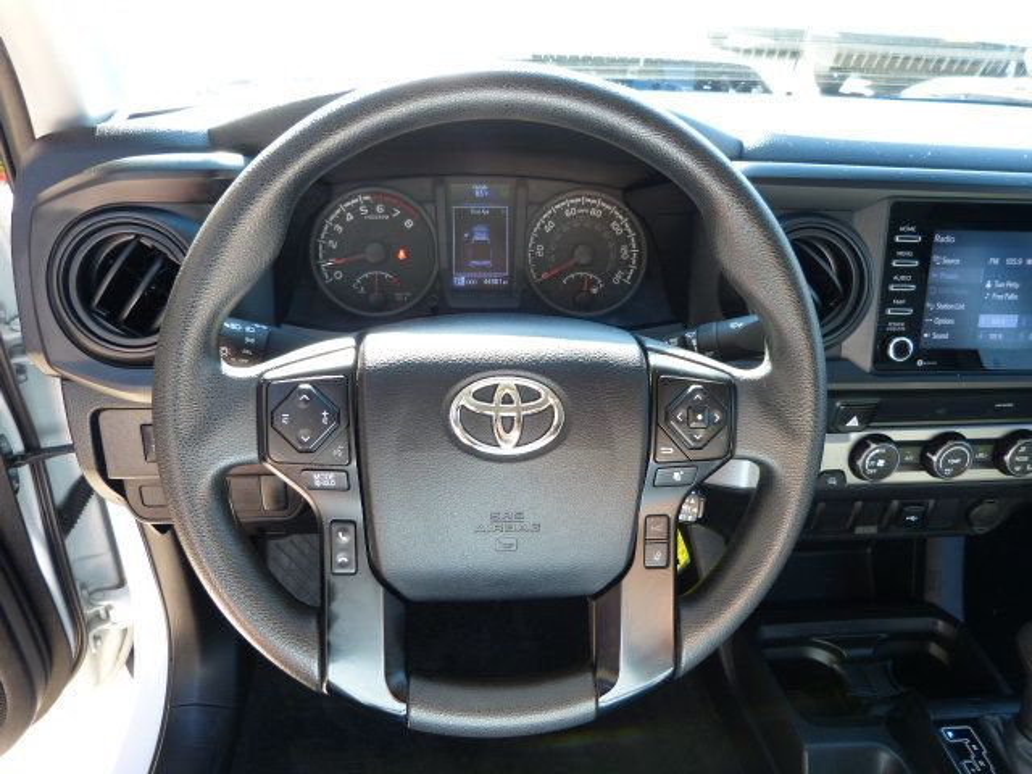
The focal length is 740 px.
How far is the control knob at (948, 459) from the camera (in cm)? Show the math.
Endpoints: (922, 457), (973, 457)
Physical span: about 3.9 cm
Span in the image = 973 - 922 = 51 px
Distance = focal length * physical span / span in the image = 740 * 3.9 / 51 = 56.6 cm
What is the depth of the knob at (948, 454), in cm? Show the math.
Endpoints: (923, 456), (973, 456)
Physical span: about 3.8 cm
Span in the image = 973 - 923 = 50 px
Distance = focal length * physical span / span in the image = 740 * 3.8 / 50 = 56.2 cm
